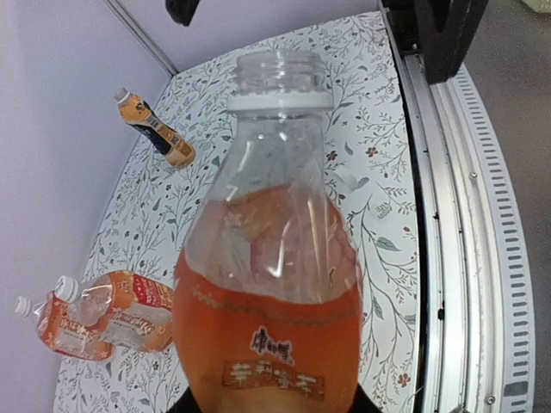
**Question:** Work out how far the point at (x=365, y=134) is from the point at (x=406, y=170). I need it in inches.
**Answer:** About 4 inches

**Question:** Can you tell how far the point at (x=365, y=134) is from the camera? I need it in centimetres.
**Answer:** About 44 centimetres

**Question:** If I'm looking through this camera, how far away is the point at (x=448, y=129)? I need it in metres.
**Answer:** About 0.38 metres

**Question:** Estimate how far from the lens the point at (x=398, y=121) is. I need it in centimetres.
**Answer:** About 42 centimetres

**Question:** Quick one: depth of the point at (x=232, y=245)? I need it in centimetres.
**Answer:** About 7 centimetres

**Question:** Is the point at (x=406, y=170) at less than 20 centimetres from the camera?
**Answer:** Nope

